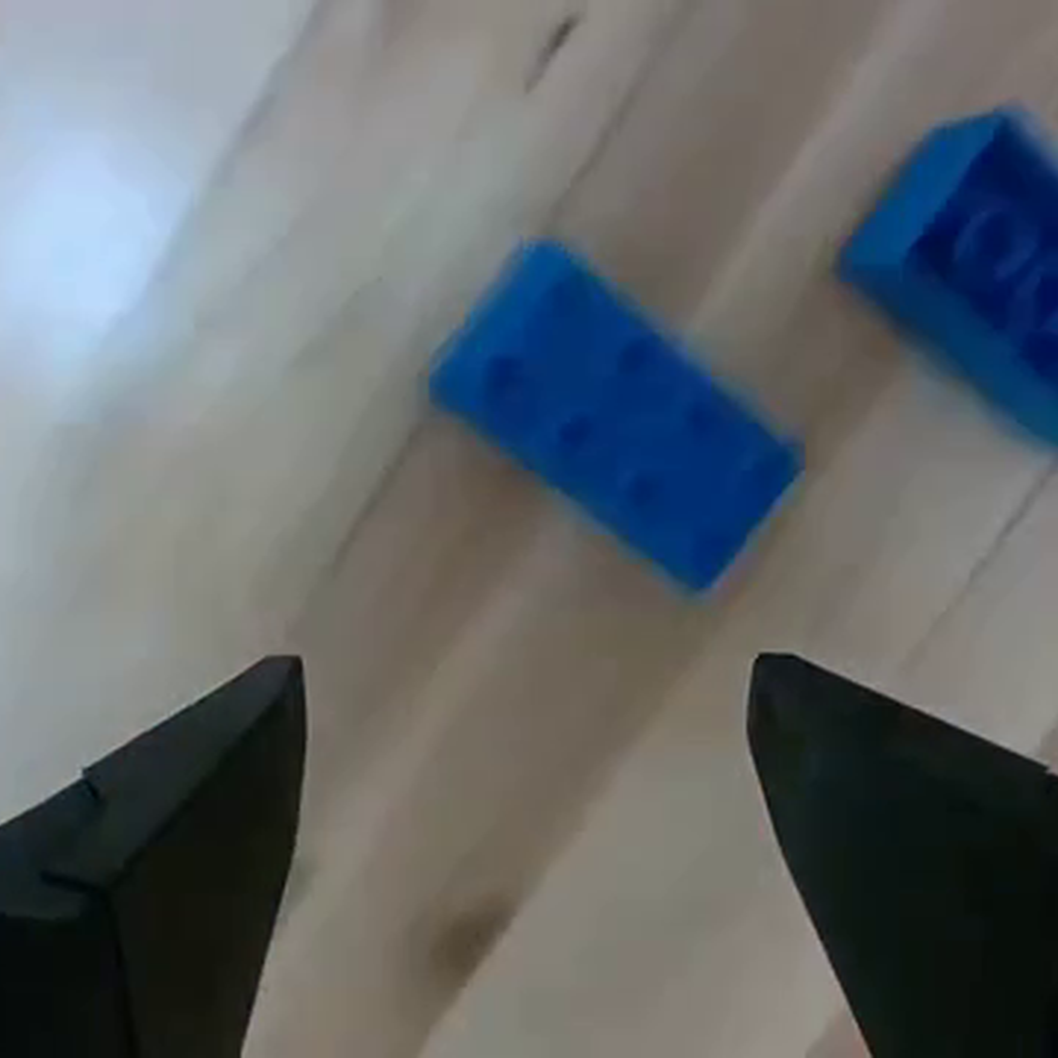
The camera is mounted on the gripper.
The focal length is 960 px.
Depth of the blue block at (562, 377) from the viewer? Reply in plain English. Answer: In this image, the depth of the blue block at (562, 377) is roughly 16.2 centimetres.
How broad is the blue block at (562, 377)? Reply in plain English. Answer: From the image, the width of the blue block at (562, 377) is estimated at 3.2 centimetres.
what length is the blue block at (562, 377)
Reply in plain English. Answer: Physically, the blue block at (562, 377) is about 6.4 centimetres in length.
